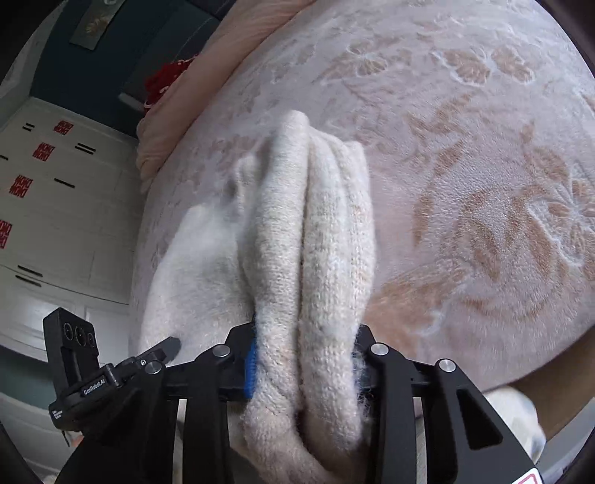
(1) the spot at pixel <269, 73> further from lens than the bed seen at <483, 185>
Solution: yes
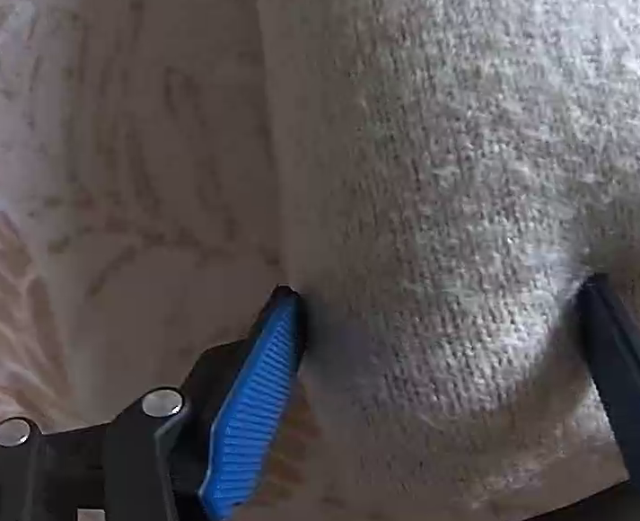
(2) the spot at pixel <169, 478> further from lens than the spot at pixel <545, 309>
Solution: no
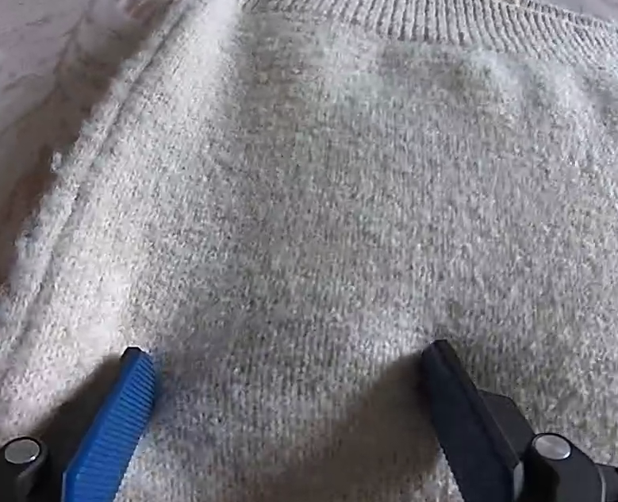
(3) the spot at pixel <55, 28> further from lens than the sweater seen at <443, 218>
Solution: yes
